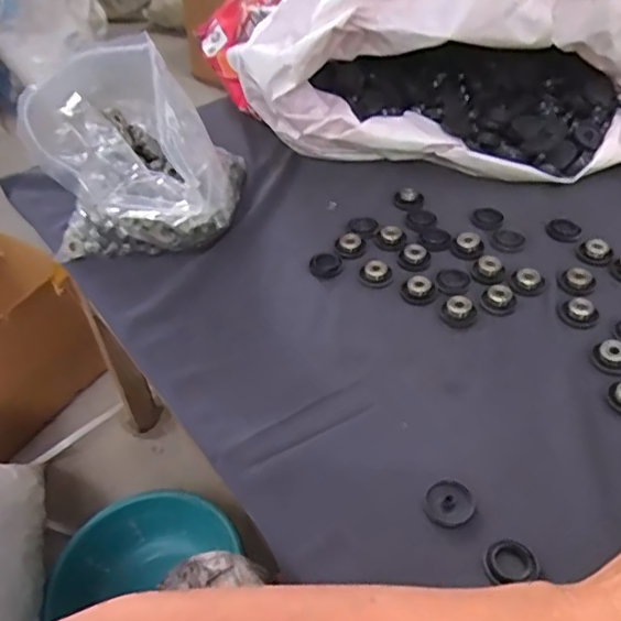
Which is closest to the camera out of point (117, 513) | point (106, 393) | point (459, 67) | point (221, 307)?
point (221, 307)

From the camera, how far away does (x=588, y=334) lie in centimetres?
54.5

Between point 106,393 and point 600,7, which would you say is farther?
point 106,393

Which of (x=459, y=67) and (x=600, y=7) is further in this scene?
(x=459, y=67)

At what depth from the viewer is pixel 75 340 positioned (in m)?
1.040

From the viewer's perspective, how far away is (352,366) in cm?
53.8

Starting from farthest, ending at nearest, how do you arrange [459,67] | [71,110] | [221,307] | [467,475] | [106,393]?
[106,393] > [459,67] > [71,110] > [221,307] > [467,475]

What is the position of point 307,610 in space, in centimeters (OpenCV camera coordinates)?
(-0.1, 14.5, 30.6)

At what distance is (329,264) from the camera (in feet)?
2.052

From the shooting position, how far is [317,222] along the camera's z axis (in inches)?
26.87

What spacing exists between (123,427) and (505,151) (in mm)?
756

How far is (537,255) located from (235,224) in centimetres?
31.2

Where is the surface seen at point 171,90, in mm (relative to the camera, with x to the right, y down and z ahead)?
(-125, -197, 567)

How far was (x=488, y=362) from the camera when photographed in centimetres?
53.0

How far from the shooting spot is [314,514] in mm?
441

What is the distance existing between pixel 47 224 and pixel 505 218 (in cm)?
49.5

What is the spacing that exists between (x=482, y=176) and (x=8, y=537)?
2.308 feet

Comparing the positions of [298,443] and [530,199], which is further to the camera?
[530,199]

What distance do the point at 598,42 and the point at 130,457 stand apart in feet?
2.913

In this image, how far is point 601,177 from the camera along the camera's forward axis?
698mm

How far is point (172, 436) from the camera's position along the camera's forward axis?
1065 millimetres

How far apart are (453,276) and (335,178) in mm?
214

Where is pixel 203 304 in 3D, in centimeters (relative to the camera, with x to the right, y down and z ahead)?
(-10.0, -0.6, 58.7)
